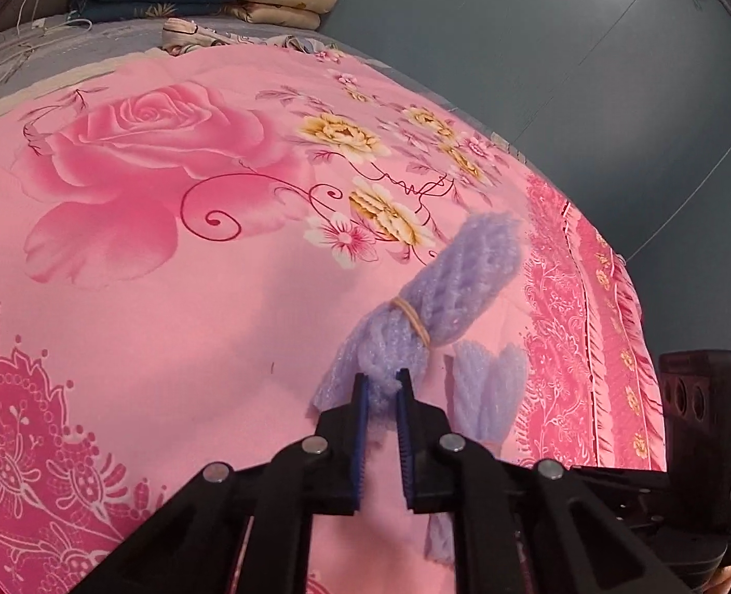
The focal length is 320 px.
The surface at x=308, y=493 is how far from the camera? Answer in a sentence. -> The camera is 6.2 centimetres from the surface at x=308, y=493.
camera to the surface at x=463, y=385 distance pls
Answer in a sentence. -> The camera is 19.3 centimetres from the surface at x=463, y=385.
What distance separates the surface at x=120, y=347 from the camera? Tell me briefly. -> About 11.9 centimetres from the camera.
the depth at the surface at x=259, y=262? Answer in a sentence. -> I'd estimate 19.7 centimetres.
